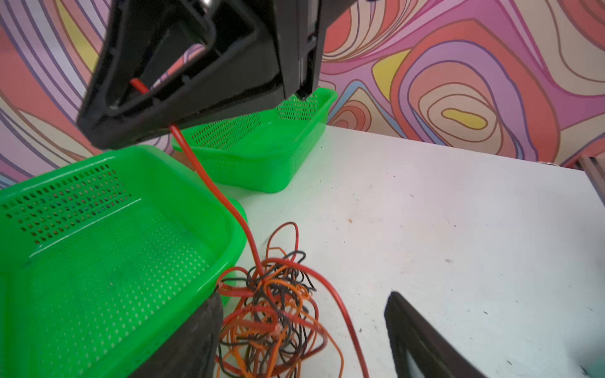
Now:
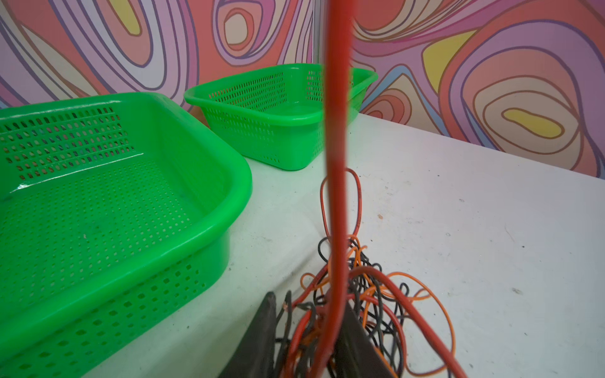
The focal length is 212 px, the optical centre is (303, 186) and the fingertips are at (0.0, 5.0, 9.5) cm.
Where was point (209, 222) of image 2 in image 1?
[222, 262]
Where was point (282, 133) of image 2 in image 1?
[263, 165]
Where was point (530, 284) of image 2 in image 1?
[458, 254]
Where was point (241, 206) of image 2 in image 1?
[243, 244]
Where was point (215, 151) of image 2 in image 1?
[212, 199]
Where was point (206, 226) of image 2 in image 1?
[221, 265]
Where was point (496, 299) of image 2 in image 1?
[434, 269]
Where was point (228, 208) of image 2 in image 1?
[234, 248]
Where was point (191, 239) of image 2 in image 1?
[212, 277]
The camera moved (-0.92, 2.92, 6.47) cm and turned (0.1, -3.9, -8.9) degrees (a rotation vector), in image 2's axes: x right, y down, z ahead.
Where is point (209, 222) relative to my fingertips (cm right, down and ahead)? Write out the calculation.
Same point in image 1: (222, 262)
Lens distortion: small, but non-square pixels can throw off triangulation
Depth by eye ~ 12.7 cm
Right of the camera = (x - centre x) * depth / focal length = (209 - 303) * 12.7 / 212 = -5.6 cm
Down from the camera = (y - centre y) * depth / focal length = (222 - 186) * 12.7 / 212 = 2.2 cm
From the fingertips = (right, down, depth) - fingertips = (-5.6, 2.2, 12.7) - (0.0, 5.0, 9.5) = (-5.6, -2.8, 3.2) cm
Between the fingers? no
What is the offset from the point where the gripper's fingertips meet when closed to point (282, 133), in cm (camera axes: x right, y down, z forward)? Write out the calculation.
Same point in image 1: (263, 165)
Lens distortion: small
With the camera's turn undone = (263, 165) rotated by (-0.1, 3.9, 8.9) degrees = (281, 161)
Parallax in y = 161 - 133 = 28 px
Pixels from centre = 161 - 186 = -25 px
Depth = (focal length * move down - pixels from centre * move ahead) / parallax = (212 * 2.92 - (-25) * 6.47) / 28 = (619.04 - (-161.75)) / 28 = 780.79 / 28 = 27.9 cm
Right of the camera ~ -2.8 cm
Down from the camera ~ -6.5 cm
From the fingertips = (right, down, depth) - fingertips = (-2.8, -6.5, 27.9) - (0.0, 5.0, 9.5) = (-2.8, -11.5, 18.4) cm
Between the fingers? no
